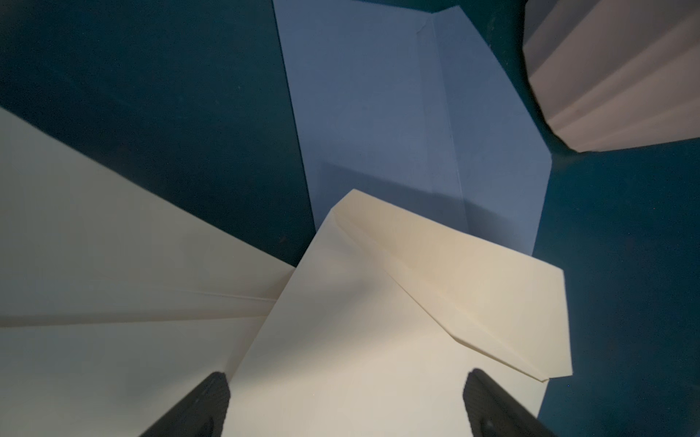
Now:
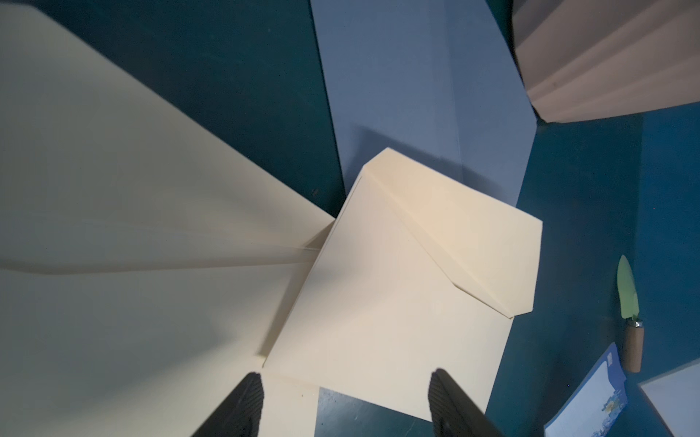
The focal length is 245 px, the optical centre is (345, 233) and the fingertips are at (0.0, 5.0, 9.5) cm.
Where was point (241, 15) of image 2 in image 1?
[210, 76]
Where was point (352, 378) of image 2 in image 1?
out of view
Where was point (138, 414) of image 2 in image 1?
out of view
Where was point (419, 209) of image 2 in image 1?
[401, 254]
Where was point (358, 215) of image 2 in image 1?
[322, 262]
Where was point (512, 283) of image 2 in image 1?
[538, 340]
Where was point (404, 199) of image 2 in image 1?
[383, 243]
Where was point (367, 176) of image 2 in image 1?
[334, 220]
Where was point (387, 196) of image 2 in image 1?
[361, 239]
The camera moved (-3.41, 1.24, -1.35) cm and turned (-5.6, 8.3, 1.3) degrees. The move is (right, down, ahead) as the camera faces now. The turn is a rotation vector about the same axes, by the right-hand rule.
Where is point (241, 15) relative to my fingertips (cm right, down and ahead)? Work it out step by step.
Match in image 1: (210, 76)
Lens distortion: small
With the camera's turn undone = (210, 76) rotated by (5.6, -8.3, -1.3) degrees = (141, 25)
Disparity in x = 141 - 241 = -100 px
Pixels from centre = 141 - 345 = -204 px
Depth = (focal length * move right - pixels from centre * move ahead) / disparity = (245 * (-3.41) - (-204) * (-1.35)) / (-100) = (-835.45 - 275.4) / (-100) = -1110.85 / (-100) = 11.1 cm
Right of the camera ~ -4.7 cm
Down from the camera ~ -9.3 cm
From the fingertips = (right, down, depth) - fingertips = (-4.7, -9.3, 11.1) - (0.0, 5.0, 9.5) = (-4.7, -14.3, 1.6) cm
Would the fingertips close on that exact spot? no
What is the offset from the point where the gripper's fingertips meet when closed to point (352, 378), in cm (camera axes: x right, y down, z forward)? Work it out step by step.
Match in image 1: out of view, so can't triangulate
Depth by eye ~ 14.6 cm
Right of the camera ~ 0.4 cm
Down from the camera ~ 8.1 cm
From the fingertips = (right, down, depth) - fingertips = (0.4, 8.1, 14.6) - (0.0, 5.0, 9.5) = (0.4, 3.1, 5.1) cm
Would the fingertips close on that exact spot? no
